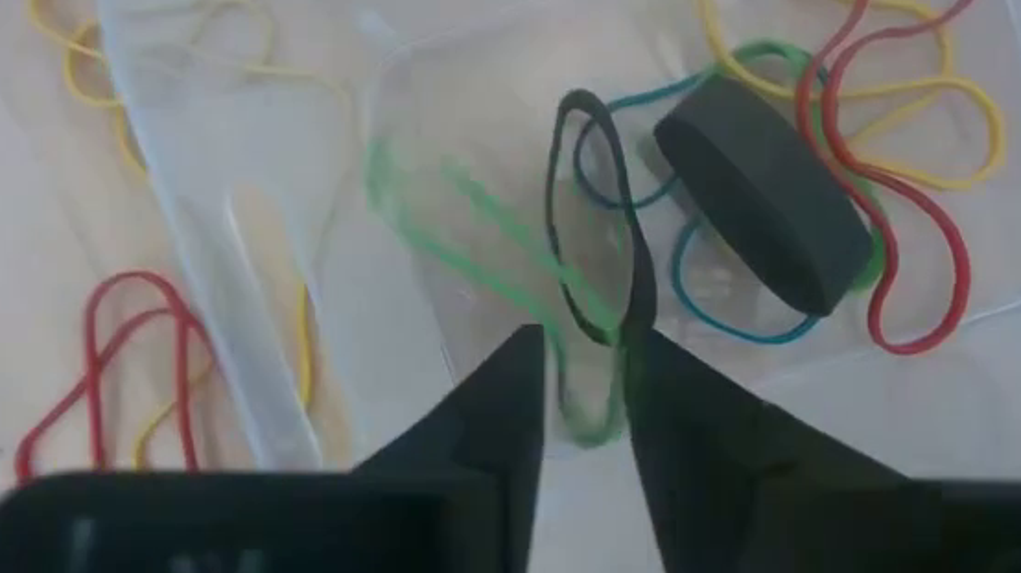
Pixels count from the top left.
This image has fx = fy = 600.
Does a leftward nudge carry the yellow strip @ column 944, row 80 away from the centre or toward the centre of the image?
toward the centre
Would shifting the yellow strip to the left, in the camera's view, reduce its clearance from the small black clip-like block @ column 760, row 185?
yes
If the photo were read like a map with north at the top, which of the small black clip-like block @ column 760, row 185 or the yellow strip would be further south?
the small black clip-like block
